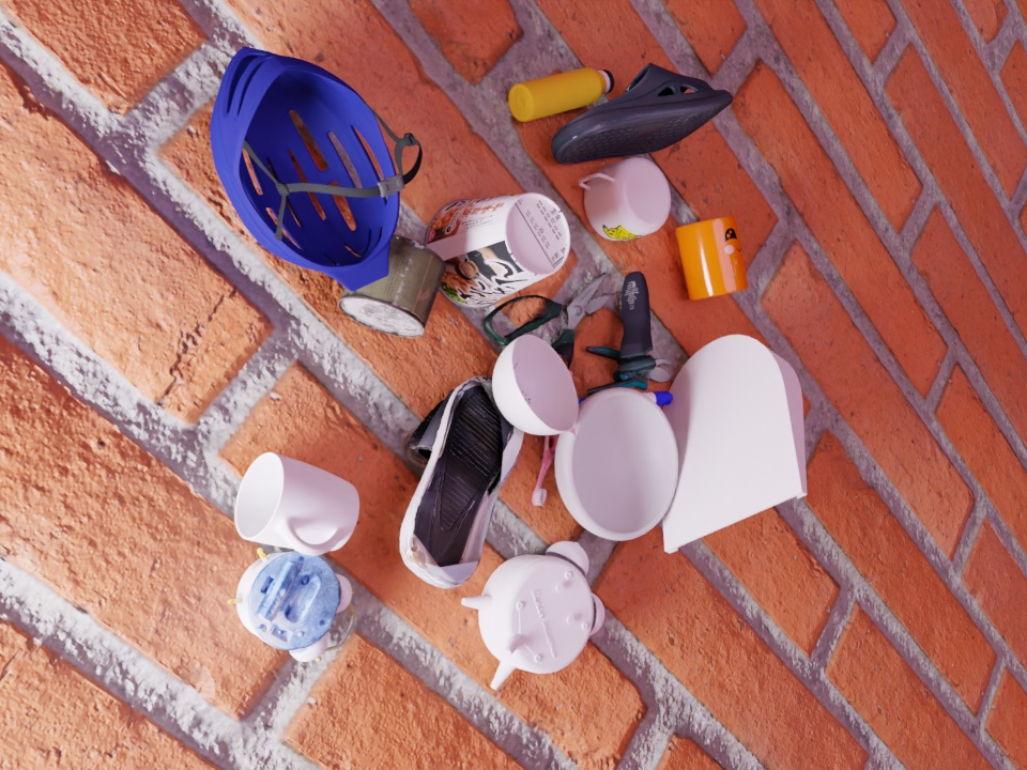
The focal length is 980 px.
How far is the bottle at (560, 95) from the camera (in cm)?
116.1
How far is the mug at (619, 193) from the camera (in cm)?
119.1
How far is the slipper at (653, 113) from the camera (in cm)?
120.0
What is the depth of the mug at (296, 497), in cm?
90.0
